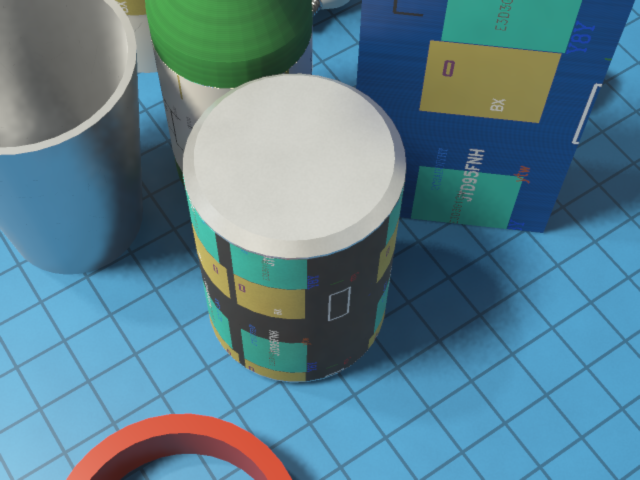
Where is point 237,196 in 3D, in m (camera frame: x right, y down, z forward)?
(-0.026, -0.014, 0.325)

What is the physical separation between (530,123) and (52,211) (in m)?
0.182

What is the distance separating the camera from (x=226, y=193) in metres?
0.326

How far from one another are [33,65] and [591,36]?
0.218 meters

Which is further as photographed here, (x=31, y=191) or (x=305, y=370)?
(x=305, y=370)

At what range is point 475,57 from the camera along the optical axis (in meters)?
0.354

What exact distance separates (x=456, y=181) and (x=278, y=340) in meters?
0.106

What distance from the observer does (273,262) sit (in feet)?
1.057

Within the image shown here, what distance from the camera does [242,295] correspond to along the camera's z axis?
35.1cm

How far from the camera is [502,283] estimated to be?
435 mm

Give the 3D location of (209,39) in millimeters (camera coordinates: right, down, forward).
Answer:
(-39, -71, 358)

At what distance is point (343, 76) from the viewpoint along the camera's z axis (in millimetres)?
491

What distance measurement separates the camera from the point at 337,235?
319 millimetres

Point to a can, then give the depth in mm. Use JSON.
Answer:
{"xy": [295, 222], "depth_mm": 320}

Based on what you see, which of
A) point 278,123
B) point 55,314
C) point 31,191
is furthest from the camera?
point 55,314

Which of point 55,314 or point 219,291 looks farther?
point 55,314

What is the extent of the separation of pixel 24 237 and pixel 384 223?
156mm

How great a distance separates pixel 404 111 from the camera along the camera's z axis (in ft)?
1.263
